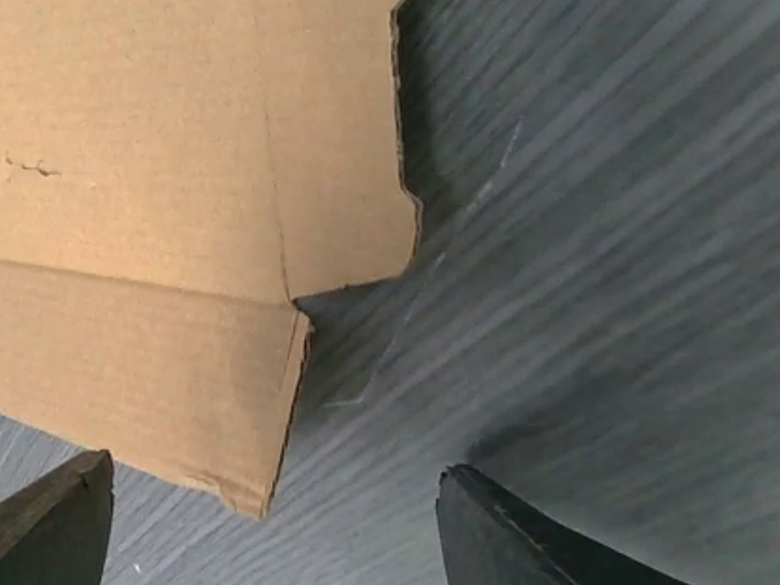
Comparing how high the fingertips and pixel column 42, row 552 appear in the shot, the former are higher.
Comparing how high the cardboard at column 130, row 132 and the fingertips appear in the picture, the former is higher.
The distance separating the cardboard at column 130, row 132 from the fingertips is 95 mm.
